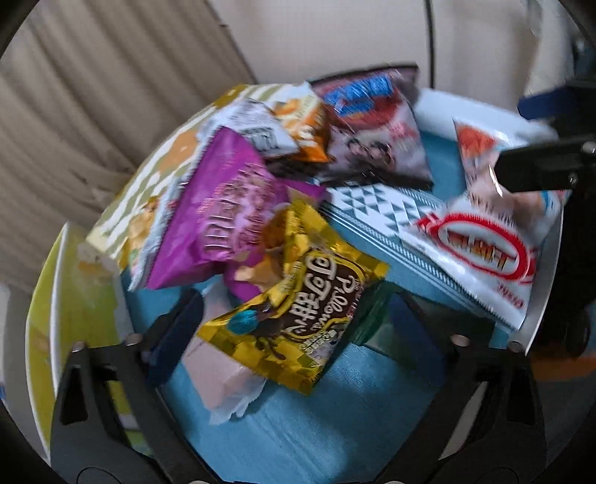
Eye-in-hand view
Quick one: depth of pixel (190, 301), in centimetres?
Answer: 9.2 centimetres
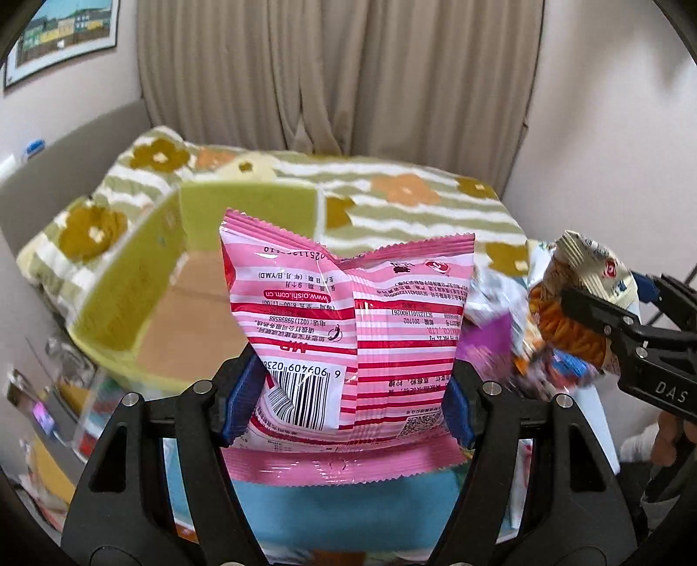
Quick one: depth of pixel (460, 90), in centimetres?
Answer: 103.3 centimetres
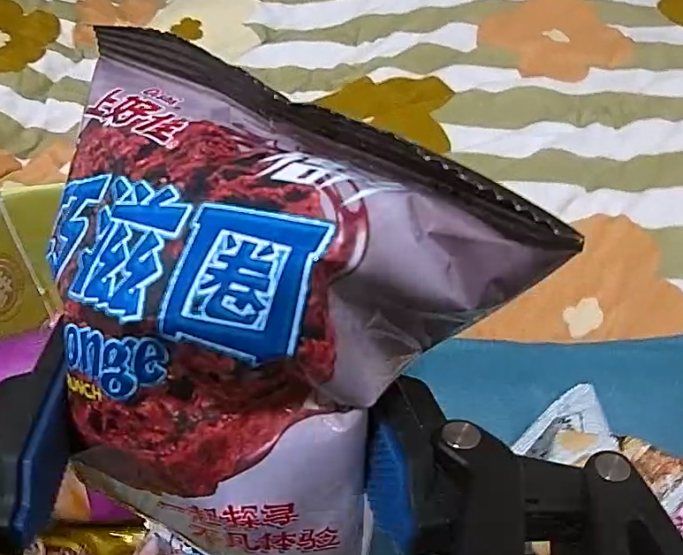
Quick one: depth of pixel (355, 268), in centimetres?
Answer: 8.6 centimetres
